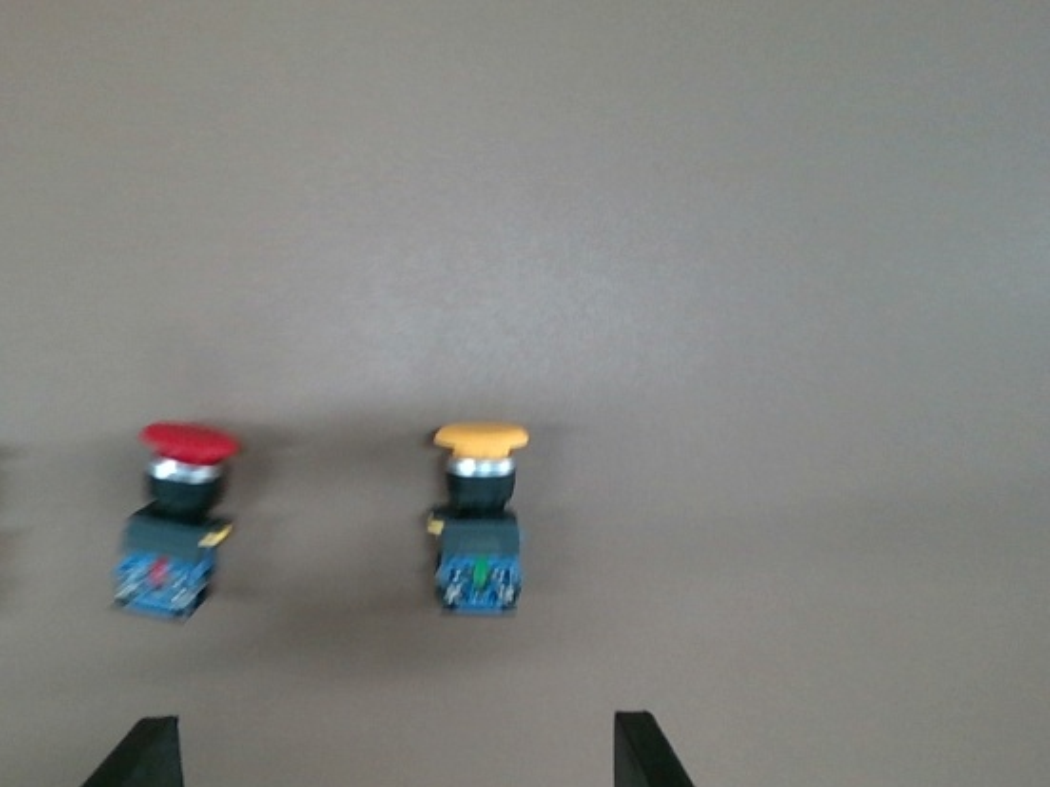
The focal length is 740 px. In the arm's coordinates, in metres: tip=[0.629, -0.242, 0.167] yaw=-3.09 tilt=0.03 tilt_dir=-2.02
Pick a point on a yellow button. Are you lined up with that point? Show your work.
Yellow button: pixel (480, 514)
Where the gripper would land: (412, 555)
Error right in the picture ≈ 0.029 m
Error up in the picture ≈ 0.022 m
Picture right, in the arm's axes = (cos(yaw), sin(yaw)) = (cos(-3.09), sin(-3.09)) = (-0.999, -0.052)
Picture up, in the arm's axes = (-sin(yaw), cos(yaw)) = (0.052, -0.999)
Move = error right × picture right + error up × picture up = 0.029 × (-0.999, -0.052) + 0.022 × (0.052, -0.999) = (-0.028, -0.023) m
Goal = tip + move = (0.629, -0.242) + (-0.028, -0.023) = (0.601, -0.265) m
Distance to move = √((-0.028)² + (-0.023)²) = 0.036 m
Lined up (within 0.02 m)? 0.036 ≥ 0.02, so no
